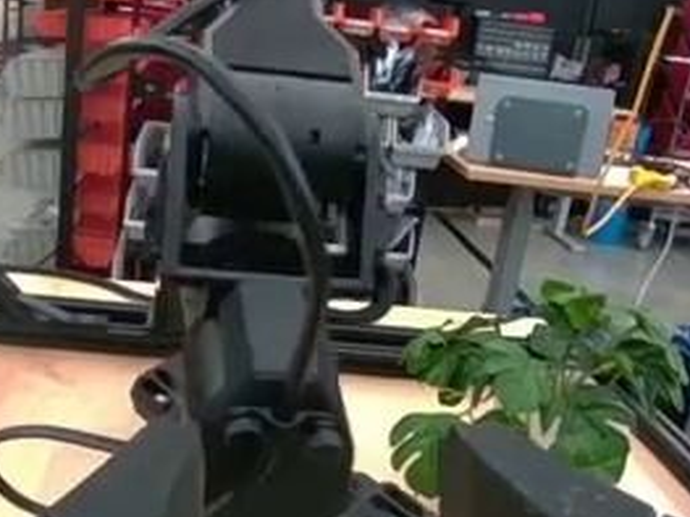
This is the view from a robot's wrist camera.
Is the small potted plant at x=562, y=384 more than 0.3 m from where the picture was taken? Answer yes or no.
yes

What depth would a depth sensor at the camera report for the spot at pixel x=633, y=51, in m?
approx. 3.86 m

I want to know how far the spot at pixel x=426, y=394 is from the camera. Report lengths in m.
approx. 0.71 m

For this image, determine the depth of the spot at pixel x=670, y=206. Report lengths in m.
approx. 2.34 m

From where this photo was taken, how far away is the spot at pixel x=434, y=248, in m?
approx. 3.76 m

